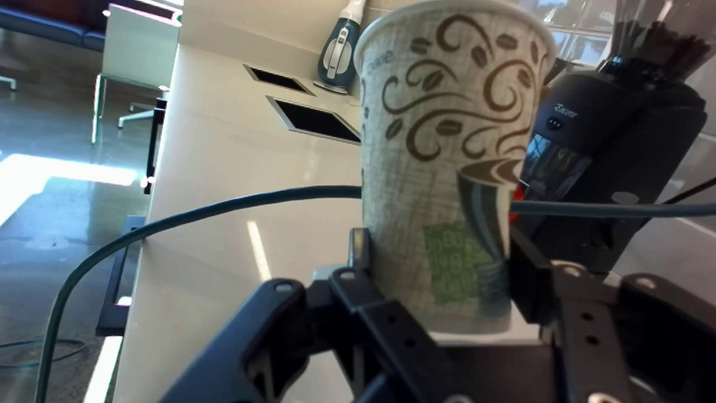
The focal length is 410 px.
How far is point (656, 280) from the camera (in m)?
0.117
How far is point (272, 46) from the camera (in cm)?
147.8
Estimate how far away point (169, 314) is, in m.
0.247
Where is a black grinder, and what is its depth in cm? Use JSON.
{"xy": [603, 145], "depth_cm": 39.1}
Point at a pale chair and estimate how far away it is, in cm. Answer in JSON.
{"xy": [136, 45], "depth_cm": 260.3}
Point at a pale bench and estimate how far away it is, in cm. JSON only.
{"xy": [235, 157], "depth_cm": 53.5}
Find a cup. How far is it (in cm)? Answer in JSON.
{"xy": [442, 168], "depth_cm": 13.5}
